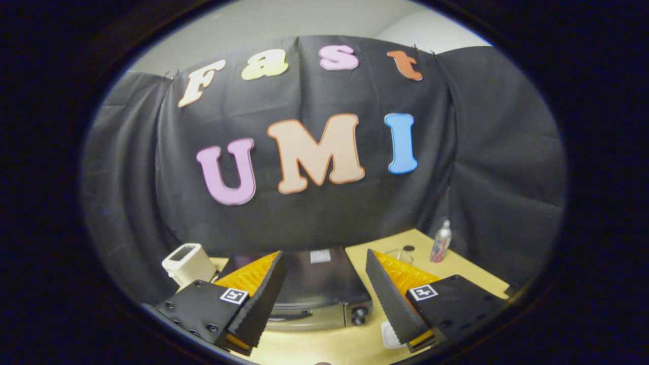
What's the distance to pixel (348,140) from the camera position?
About 62.8 centimetres.

Using depth, how far is the red label located at (441,245) from pixel (279,249)?
About 68.0 centimetres.

Which of the red label located at (441,245) and pixel (293,227) is at the greater distance from the camera?
Pixel (293,227).

For pixel (279,249) and pixel (411,295), whose distance to the camera is larger?
Pixel (279,249).

What depth would a depth sensor at the camera report for pixel (421,228)?
About 81.4 centimetres.

Quick sanity check: pixel (291,207) more than 40 centimetres out from the camera?
Yes.

